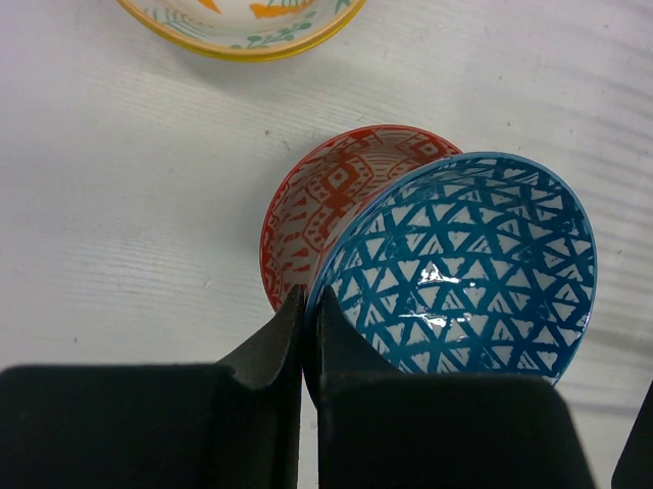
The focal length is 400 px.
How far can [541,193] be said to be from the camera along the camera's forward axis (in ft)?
0.495

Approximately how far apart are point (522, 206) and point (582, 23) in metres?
0.162

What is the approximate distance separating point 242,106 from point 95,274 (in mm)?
122

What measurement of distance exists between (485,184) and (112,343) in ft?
0.706

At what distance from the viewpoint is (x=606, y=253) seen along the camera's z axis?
0.280 meters

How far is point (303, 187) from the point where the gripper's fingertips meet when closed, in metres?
0.060

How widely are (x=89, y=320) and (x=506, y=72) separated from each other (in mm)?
283

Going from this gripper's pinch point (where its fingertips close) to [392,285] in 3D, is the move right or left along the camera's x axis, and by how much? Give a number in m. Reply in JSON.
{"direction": "right", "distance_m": 0.034}

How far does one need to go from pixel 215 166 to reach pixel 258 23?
0.077 m

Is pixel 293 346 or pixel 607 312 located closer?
pixel 293 346

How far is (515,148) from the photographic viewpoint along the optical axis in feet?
0.818

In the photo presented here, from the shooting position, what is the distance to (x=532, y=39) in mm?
236

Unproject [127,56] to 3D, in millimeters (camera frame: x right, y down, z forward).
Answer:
(-103, -96, 197)

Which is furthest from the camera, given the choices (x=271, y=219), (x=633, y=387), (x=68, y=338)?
(x=633, y=387)

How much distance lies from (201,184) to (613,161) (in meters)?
0.267

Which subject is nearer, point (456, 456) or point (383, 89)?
point (456, 456)

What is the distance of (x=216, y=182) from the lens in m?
0.219

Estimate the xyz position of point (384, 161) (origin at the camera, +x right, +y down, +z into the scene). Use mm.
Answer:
(23, -40, 183)

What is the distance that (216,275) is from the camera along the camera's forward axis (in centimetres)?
23.0

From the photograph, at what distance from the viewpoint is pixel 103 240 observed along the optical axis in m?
0.214

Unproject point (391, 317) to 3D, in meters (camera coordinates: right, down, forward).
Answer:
(0.026, 0.031, 0.176)

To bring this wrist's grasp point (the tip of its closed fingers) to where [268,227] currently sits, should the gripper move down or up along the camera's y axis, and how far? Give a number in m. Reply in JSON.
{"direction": "up", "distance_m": 0.034}

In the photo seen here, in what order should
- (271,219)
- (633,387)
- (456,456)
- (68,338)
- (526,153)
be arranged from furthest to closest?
(633,387) → (526,153) → (68,338) → (271,219) → (456,456)

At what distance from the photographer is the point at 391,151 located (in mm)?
185

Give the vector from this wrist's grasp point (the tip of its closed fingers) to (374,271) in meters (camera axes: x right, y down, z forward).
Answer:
(0.026, -0.014, 0.024)

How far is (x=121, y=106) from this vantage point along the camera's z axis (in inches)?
7.94
